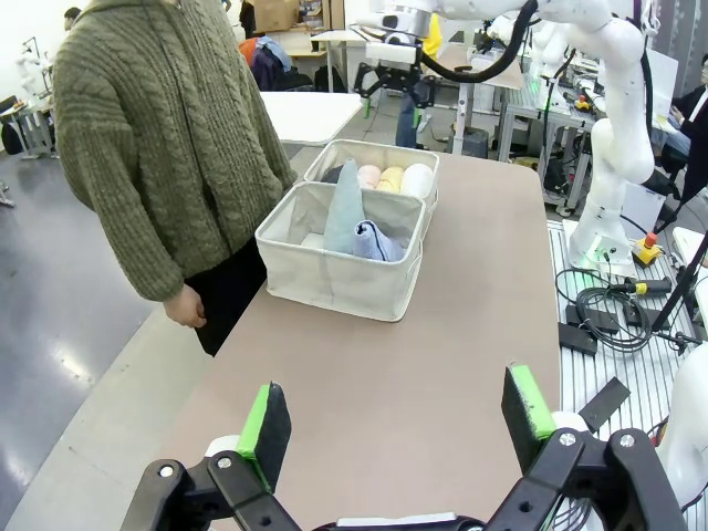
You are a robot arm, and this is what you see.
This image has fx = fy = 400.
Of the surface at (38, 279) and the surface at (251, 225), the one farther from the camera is the surface at (38, 279).
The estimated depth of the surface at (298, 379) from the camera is 639 mm.
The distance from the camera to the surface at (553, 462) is 81 mm.
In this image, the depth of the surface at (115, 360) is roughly 1709 mm.
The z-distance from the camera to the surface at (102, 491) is 1193 mm.
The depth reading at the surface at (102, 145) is 515 mm.
